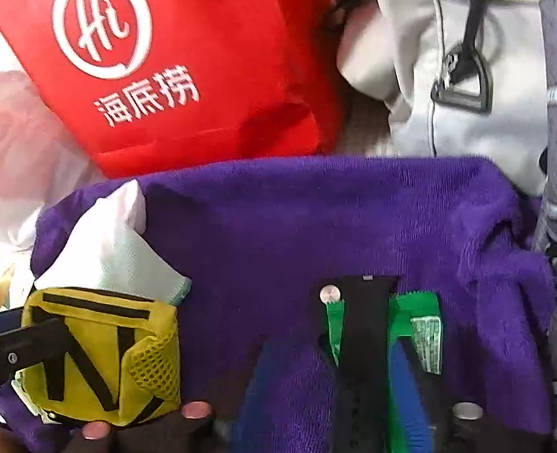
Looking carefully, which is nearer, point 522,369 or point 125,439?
point 125,439

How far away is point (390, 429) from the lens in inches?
4.46

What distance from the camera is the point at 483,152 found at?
0.16m

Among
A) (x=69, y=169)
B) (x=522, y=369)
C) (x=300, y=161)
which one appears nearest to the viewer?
(x=522, y=369)

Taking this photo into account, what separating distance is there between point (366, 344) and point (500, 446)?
91 mm

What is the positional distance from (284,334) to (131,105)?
0.621 feet

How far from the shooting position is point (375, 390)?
0.12m

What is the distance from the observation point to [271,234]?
21.4 cm

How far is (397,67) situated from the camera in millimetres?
176

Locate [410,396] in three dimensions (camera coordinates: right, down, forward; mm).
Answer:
(35, 47, 81)

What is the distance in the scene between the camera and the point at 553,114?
0.09 m

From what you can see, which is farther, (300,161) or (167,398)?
(300,161)

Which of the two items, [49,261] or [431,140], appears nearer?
[431,140]

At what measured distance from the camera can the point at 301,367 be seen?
157mm

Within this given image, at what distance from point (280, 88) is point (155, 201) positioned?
0.405 feet

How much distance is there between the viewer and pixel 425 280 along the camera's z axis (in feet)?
0.51

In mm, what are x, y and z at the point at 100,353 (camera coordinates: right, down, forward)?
(-100, 66, 162)

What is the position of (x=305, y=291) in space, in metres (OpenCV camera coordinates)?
(0.014, 0.035, 0.182)

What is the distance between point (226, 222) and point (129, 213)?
6.6 cm

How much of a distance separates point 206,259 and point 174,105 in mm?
105

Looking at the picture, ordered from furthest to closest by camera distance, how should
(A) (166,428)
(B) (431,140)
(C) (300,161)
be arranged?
1. (C) (300,161)
2. (B) (431,140)
3. (A) (166,428)

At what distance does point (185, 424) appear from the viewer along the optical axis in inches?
2.71

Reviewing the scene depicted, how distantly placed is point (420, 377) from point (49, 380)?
0.20 metres
